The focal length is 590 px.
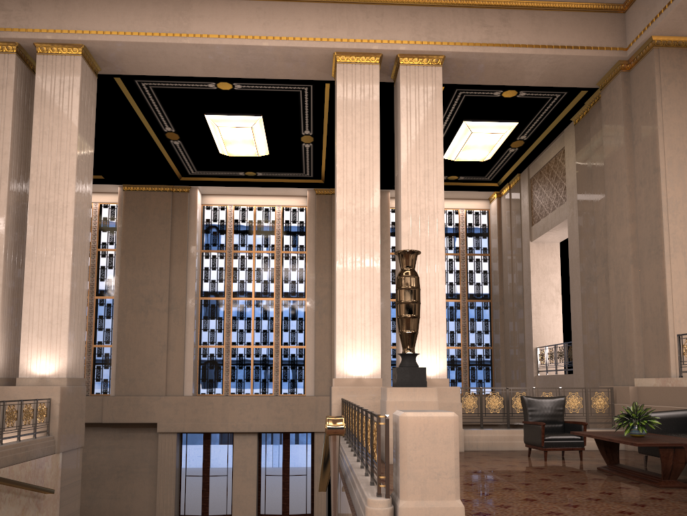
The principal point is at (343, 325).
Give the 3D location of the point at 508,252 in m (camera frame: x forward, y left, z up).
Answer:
(15.81, -4.42, 1.95)

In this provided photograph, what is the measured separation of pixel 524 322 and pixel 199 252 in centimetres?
891

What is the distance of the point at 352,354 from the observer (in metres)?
9.16

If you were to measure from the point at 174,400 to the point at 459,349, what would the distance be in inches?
309

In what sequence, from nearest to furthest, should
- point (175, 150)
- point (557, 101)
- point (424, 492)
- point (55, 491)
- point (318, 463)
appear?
1. point (424, 492)
2. point (55, 491)
3. point (557, 101)
4. point (175, 150)
5. point (318, 463)

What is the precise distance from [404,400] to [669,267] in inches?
183

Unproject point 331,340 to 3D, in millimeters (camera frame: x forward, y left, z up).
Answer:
(15914, 316, -404)

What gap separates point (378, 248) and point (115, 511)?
10782mm

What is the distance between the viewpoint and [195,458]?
15.6m

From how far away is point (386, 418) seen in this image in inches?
153

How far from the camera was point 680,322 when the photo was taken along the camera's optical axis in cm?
874

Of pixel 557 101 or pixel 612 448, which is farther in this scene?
pixel 557 101

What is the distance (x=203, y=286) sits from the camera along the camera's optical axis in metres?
16.5

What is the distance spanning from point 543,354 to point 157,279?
1006 centimetres

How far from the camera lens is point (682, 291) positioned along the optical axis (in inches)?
346

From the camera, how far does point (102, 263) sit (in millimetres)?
16413

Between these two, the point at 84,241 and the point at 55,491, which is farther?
the point at 84,241

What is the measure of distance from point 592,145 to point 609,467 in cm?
682

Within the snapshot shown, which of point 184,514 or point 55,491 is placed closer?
point 55,491

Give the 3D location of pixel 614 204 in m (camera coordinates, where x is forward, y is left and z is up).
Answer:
(10.05, -4.60, 2.06)

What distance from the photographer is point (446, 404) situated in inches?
349

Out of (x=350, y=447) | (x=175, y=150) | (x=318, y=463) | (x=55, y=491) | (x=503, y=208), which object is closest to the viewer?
(x=350, y=447)

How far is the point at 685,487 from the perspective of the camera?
18.8ft
